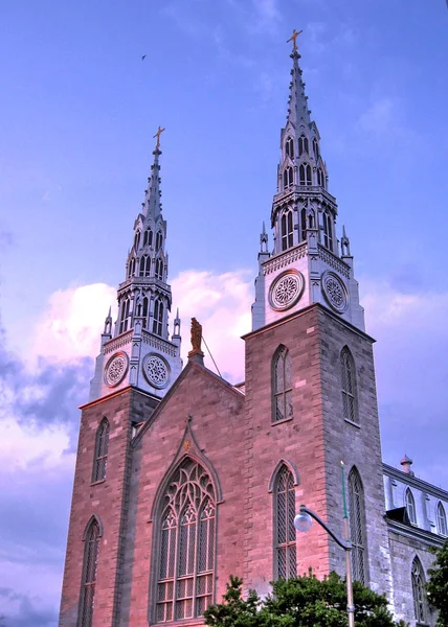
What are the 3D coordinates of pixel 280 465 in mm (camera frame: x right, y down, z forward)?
(2389, 6498, 34500)

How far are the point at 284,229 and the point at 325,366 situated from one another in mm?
9264

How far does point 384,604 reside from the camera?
1057 inches

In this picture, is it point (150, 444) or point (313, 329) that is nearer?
point (313, 329)

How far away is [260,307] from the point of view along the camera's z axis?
3925cm

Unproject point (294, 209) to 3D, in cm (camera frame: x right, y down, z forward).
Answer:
(365, -538, 4175)

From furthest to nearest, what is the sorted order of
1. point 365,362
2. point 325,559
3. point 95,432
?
point 95,432, point 365,362, point 325,559

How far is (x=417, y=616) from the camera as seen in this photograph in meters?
34.5

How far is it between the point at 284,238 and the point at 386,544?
1579 centimetres

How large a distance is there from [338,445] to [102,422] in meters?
17.5

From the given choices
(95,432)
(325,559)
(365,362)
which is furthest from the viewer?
(95,432)

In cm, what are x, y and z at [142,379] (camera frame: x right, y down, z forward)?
(-471, 386, 4694)

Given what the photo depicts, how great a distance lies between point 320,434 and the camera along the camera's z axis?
33438 mm

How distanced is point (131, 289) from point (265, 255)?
12.3m

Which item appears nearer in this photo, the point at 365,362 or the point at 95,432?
the point at 365,362

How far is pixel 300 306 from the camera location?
3750cm

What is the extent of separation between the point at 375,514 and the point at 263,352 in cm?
889

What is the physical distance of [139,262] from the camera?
5162 cm

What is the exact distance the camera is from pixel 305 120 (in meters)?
45.8

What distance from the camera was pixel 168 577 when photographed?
38531 millimetres

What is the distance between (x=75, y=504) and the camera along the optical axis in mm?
45344

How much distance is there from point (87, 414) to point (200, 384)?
390 inches
